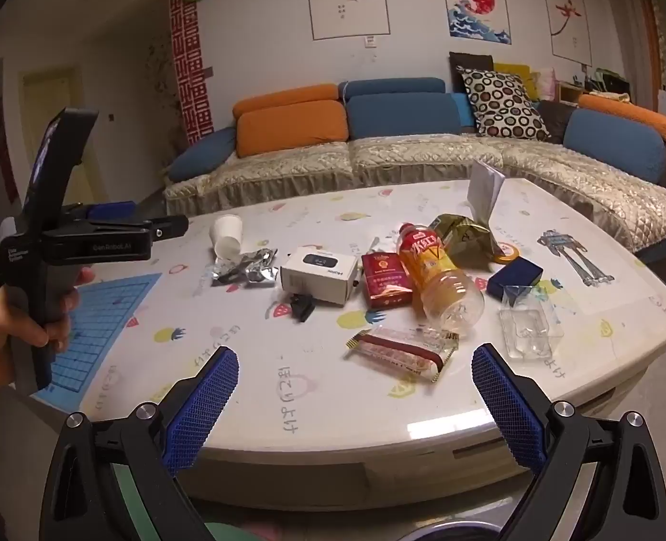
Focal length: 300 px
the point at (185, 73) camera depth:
6.0 ft
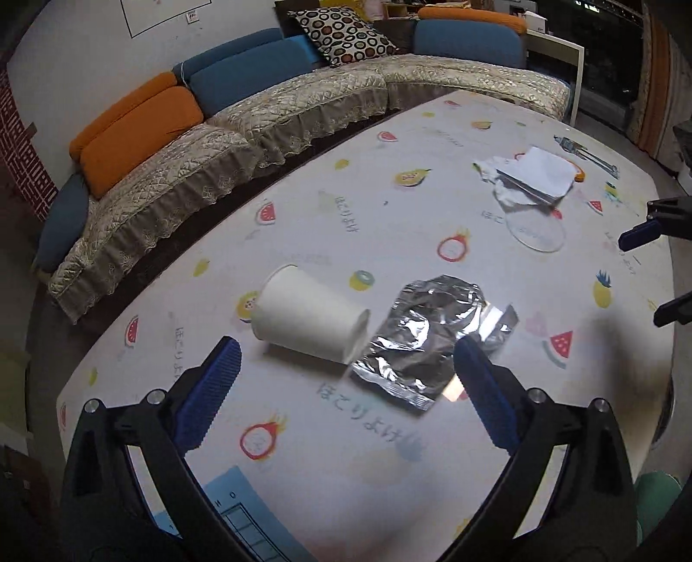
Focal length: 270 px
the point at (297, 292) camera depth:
0.7 ft
